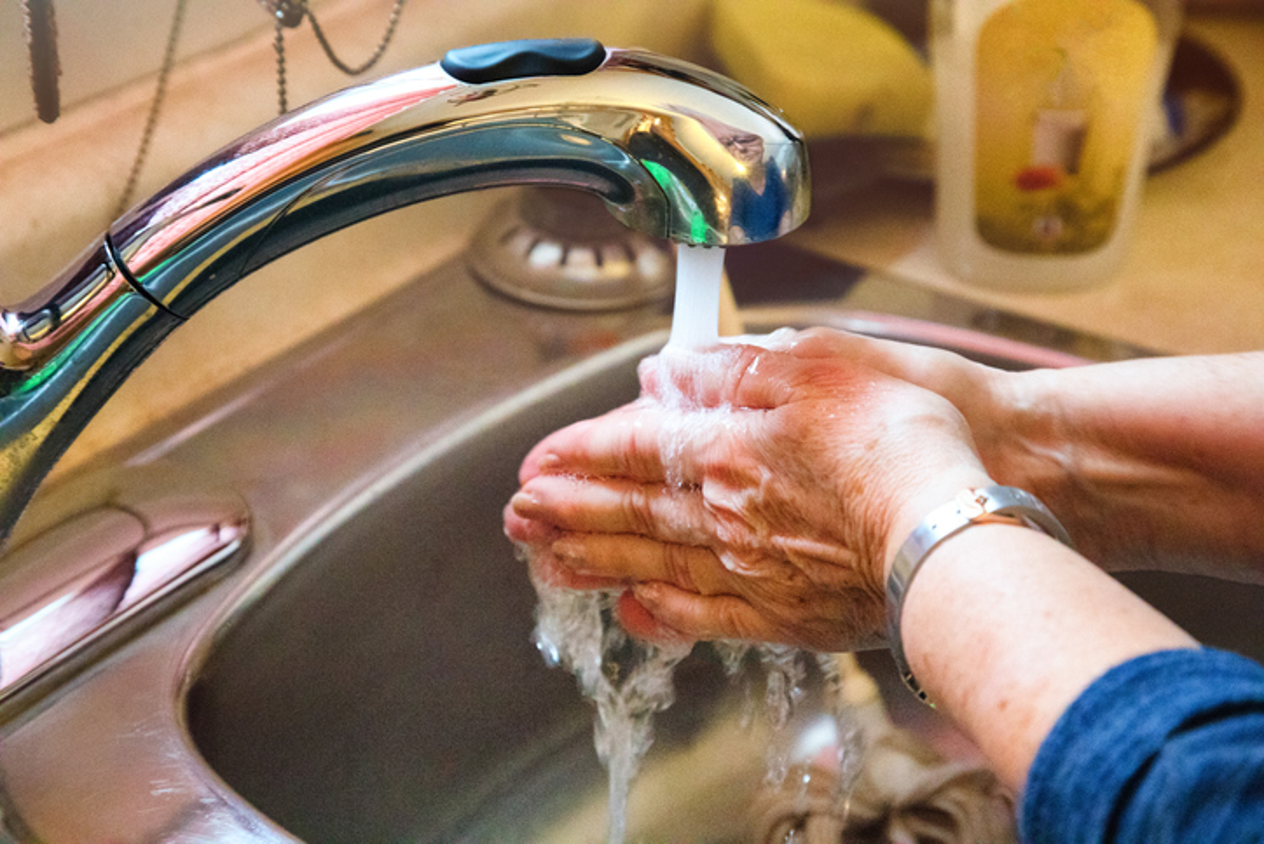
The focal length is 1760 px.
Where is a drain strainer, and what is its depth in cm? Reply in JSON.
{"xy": [570, 254], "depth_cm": 76.2}
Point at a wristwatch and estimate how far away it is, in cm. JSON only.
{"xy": [950, 526], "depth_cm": 49.2}
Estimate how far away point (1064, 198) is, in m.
0.787
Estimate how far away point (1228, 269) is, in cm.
81.7
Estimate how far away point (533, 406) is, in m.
0.703
